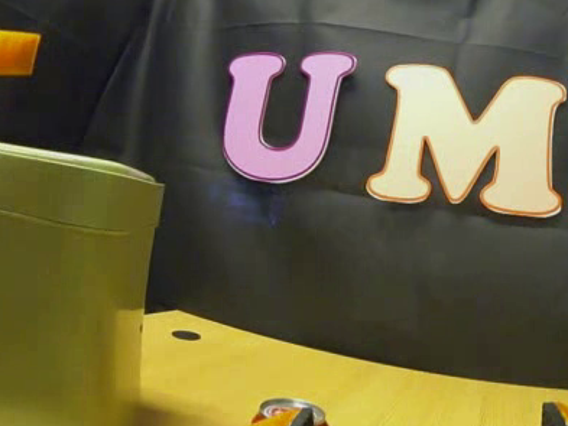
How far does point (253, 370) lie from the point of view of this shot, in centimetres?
Roughly 69.4 centimetres.

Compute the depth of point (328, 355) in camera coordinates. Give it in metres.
0.813 metres or so.

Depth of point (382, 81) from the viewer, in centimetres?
About 87.9 centimetres.

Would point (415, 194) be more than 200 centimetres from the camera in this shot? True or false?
False.

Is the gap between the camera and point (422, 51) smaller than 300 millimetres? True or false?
False.

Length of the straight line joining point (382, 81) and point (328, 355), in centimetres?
Roughly 61.3 centimetres.

